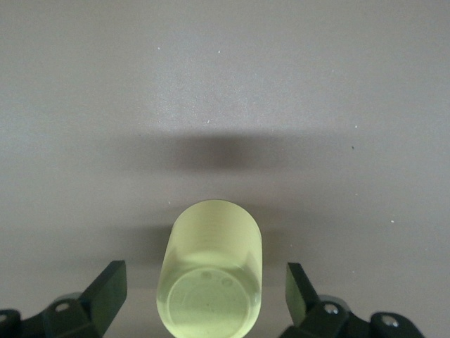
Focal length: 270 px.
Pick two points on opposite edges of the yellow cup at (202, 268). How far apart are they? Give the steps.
Physical span: about 5.7 cm
Endpoints: (162, 268), (261, 268)
Apparent span = 261 - 162 = 99 px
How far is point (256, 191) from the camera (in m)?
0.22
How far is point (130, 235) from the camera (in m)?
0.22
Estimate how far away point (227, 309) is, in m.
0.14
